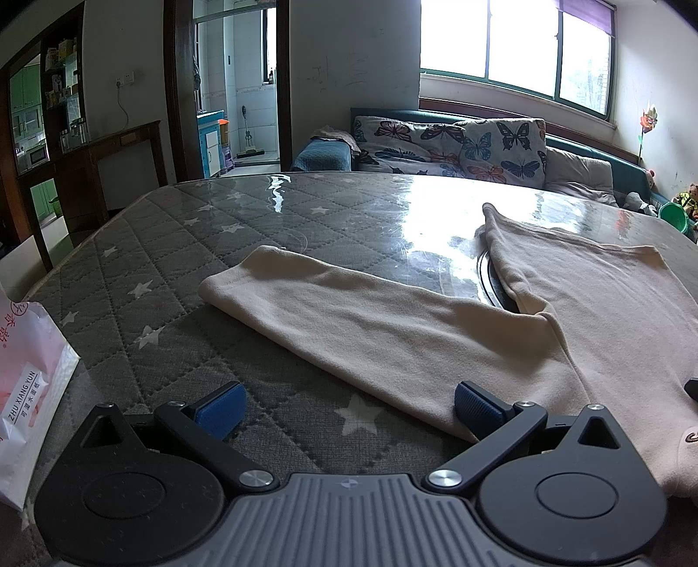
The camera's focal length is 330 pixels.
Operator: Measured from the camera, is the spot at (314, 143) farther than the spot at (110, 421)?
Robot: yes
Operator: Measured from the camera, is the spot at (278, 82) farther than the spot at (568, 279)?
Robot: yes
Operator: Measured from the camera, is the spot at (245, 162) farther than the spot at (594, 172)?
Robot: yes
